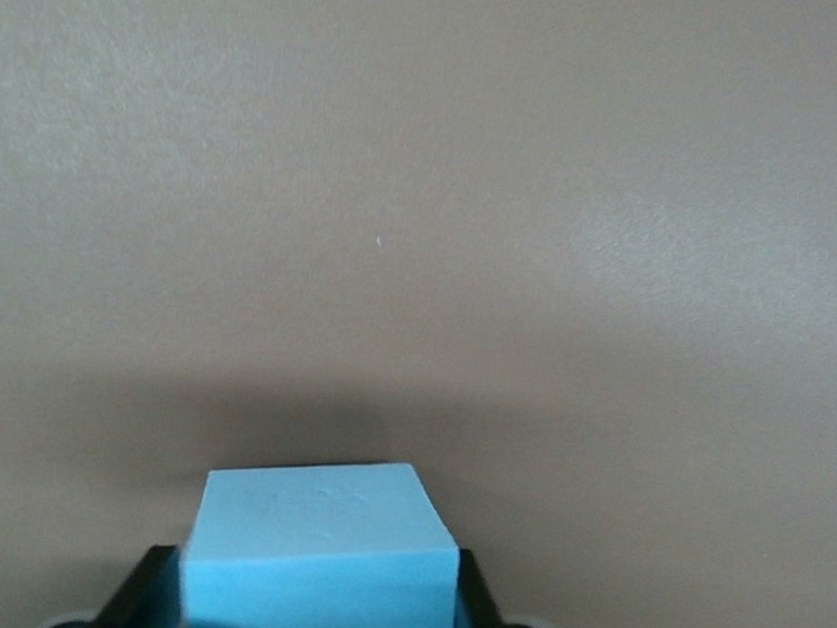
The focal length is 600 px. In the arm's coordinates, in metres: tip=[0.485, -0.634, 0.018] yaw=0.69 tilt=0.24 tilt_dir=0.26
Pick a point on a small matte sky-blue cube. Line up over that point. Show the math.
Small matte sky-blue cube: pixel (319, 577)
Going straight down, the gripper lands at: (312, 572)
Gap right in the image ≈ -0.004 m
Gap up in the image ≈ 0.019 m
Image right, in the arm's axes = (cos(yaw), sin(yaw)) = (cos(0.69), sin(0.69)) = (0.771, 0.637)
Image up, in the arm's axes = (-sin(yaw), cos(yaw)) = (-0.637, 0.771)
Move = gap right × image right + gap up × image up = -0.004 × (0.771, 0.637) + 0.019 × (-0.637, 0.771) = (-0.015, 0.012) m
Goal = tip + move = (0.485, -0.634) + (-0.015, 0.012) = (0.470, -0.622) m
Length of the move = √((-0.015)² + 0.012²) = 0.019 m
Already lined up (within 0.02 m)? 0.019 < 0.02, so yes
